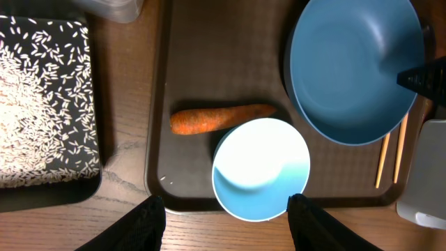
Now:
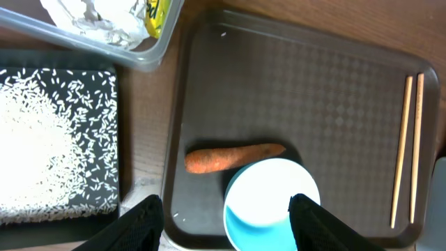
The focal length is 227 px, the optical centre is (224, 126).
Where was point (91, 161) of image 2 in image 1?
[67, 123]
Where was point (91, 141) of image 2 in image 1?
[65, 101]
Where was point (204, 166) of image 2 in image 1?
[191, 127]
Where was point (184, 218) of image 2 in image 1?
[171, 181]
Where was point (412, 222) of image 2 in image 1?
[395, 182]
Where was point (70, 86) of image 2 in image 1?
[34, 37]
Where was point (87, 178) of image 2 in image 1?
[64, 142]
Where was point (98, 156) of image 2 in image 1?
[75, 117]
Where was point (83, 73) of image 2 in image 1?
[49, 23]
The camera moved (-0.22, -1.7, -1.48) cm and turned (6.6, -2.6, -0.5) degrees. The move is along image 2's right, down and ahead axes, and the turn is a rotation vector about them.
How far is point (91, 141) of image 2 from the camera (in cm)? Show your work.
Same point in image 1: (65, 101)
Lens distortion: small
With the camera's turn undone = (65, 101) rotated by (-6.6, 2.6, 0.5) degrees = (81, 126)
Parallax in y = 126 - 141 = -15 px
Pixels from centre = 126 - 126 = 0 px
Depth = (focal length × move down - pixels from centre × move ahead) / parallax = (227 × (-1.7) - 0 × (-1.48)) / (-15) = (-385.9 - 0) / (-15) = -385.9 / (-15) = 25.7 cm
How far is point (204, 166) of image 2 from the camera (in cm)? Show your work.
Same point in image 1: (191, 127)
Lens distortion: small
With the camera's turn undone = (191, 127) rotated by (-6.6, 2.6, 0.5) degrees = (201, 153)
Parallax in y = 153 - 166 = -13 px
Pixels from centre = 153 - 126 = 27 px
Depth = (focal length × move down - pixels from centre × move ahead) / parallax = (227 × (-1.7) - 27 × (-1.48)) / (-13) = (-385.9 - (-39.96)) / (-13) = -345.94 / (-13) = 26.6 cm
